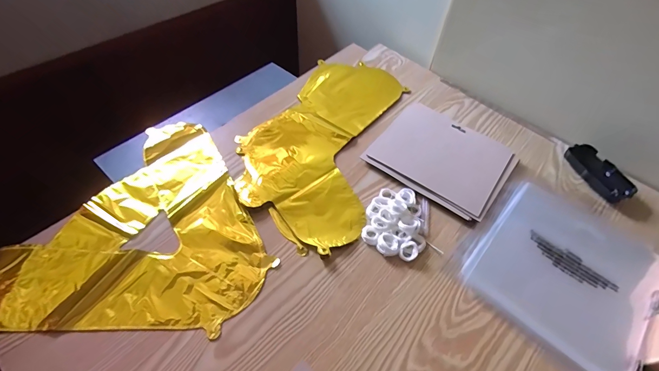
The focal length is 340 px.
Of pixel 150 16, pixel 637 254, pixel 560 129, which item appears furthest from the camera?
pixel 150 16

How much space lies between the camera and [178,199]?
0.501m

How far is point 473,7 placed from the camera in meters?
0.621

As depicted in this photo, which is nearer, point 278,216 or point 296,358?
point 296,358

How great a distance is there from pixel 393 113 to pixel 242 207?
332mm

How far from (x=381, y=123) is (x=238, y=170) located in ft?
0.890

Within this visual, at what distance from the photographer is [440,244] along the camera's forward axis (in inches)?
18.84

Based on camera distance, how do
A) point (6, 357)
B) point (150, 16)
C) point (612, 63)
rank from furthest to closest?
point (150, 16) → point (612, 63) → point (6, 357)

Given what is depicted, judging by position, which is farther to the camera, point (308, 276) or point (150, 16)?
point (150, 16)

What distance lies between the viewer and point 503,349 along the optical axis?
39.9 cm

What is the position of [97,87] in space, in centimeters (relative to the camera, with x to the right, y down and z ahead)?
(-61.9, -26.2, 89.6)

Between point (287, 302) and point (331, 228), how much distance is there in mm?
119

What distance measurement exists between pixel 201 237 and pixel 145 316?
114 mm

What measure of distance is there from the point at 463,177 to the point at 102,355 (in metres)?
0.536

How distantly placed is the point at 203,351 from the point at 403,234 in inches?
11.32

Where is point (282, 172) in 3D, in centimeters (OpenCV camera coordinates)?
(-7.4, -2.1, 53.2)

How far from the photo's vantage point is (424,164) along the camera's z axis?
547 mm

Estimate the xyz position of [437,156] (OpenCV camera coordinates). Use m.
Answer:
(0.181, -0.049, 0.559)

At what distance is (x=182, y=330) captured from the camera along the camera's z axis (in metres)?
0.396

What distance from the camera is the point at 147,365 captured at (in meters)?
0.373

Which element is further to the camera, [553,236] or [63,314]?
[553,236]

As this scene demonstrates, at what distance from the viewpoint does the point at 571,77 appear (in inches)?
24.56

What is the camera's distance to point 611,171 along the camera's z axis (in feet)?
1.827
